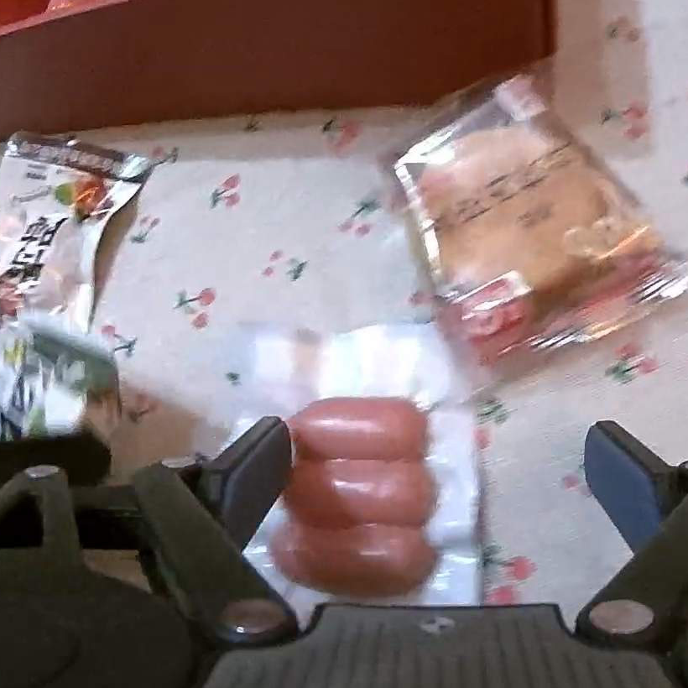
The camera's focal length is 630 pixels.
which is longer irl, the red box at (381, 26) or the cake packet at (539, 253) The red box
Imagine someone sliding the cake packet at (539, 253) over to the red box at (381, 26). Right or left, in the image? Left
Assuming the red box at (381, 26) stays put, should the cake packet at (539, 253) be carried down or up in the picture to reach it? Up
